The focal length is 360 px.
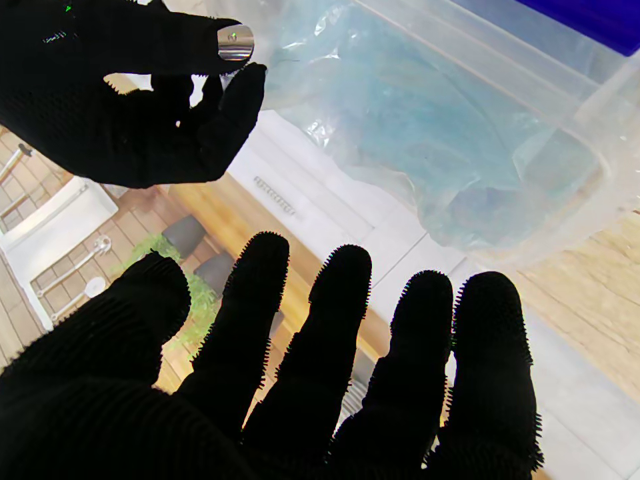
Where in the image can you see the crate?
(621, 133)

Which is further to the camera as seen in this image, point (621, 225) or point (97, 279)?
point (97, 279)

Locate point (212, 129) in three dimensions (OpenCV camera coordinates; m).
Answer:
(-0.058, -0.059, 0.192)

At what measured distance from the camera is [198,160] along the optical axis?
188 mm

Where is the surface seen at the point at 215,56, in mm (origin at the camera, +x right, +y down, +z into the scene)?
(-49, -85, 167)

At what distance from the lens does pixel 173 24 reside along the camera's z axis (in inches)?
5.92

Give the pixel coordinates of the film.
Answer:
(421, 133)

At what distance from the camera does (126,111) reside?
0.168 metres

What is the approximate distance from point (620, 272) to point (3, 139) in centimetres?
81.7

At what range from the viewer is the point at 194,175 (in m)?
0.190

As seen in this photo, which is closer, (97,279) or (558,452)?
(558,452)

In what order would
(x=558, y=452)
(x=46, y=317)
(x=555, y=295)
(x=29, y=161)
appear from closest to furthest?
(x=555, y=295) < (x=558, y=452) < (x=46, y=317) < (x=29, y=161)

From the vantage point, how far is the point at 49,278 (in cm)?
47.3

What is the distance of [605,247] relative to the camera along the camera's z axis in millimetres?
248

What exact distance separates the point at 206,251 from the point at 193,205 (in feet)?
0.256

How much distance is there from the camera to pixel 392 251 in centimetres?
45.6

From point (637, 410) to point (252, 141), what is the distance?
53.1 cm

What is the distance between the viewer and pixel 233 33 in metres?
0.170

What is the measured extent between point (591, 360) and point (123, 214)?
0.591 m
